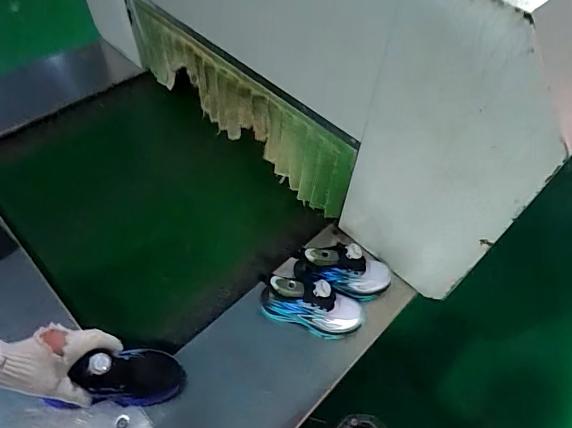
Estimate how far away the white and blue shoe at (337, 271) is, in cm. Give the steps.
Opposite edges: (297, 251), (389, 286)
Real size across the view ~ 19.3 cm
Apparent size = sqrt((389 - 297)**2 + (286 - 251)**2) = 98 px
Focal length ~ 400 px
Distance = focal length * real size / apparent size = 400 * 19.3 / 98 = 78.8 cm
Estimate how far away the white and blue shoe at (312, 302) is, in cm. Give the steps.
Opposite edges: (263, 281), (364, 318)
Real size across the view ~ 20.1 cm
Apparent size = sqrt((364 - 263)**2 + (318 - 281)**2) = 108 px
Distance = focal length * real size / apparent size = 400 * 20.1 / 108 = 74.4 cm
